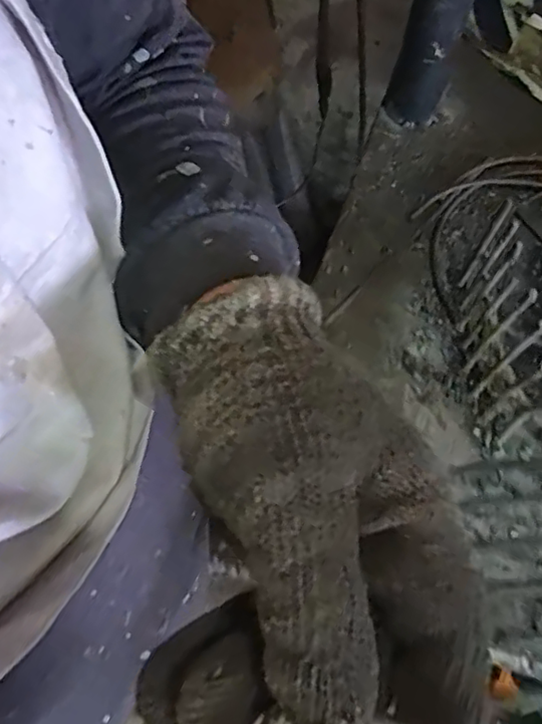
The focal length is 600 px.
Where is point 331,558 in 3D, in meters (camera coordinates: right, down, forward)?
(0.018, 0.051, 0.171)

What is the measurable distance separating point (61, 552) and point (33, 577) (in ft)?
0.04

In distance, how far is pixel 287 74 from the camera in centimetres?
121.2

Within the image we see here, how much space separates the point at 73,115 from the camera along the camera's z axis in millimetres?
205

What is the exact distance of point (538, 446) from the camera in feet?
1.31

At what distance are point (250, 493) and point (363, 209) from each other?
1.189 feet

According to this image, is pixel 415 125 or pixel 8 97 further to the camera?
pixel 415 125

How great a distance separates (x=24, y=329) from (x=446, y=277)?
0.34 m

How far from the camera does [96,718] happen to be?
341mm

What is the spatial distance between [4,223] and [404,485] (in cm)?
14.9

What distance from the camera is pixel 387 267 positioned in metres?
0.47

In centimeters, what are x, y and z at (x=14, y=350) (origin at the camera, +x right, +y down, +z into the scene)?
(-8.7, -0.6, 22.2)

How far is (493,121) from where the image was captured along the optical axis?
550 millimetres

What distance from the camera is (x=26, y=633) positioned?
0.23 meters

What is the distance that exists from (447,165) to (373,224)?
0.11 meters

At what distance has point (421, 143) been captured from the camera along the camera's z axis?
533mm

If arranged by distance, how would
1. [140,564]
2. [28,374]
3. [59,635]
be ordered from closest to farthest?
[28,374]
[59,635]
[140,564]

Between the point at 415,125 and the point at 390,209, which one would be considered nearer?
the point at 390,209

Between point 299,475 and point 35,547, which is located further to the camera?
point 35,547

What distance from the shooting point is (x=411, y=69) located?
49.2cm

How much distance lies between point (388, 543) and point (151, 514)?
0.513 ft

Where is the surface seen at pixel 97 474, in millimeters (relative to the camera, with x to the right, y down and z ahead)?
(-68, 42, 266)

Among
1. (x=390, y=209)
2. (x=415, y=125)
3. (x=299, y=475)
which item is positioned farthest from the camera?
(x=415, y=125)
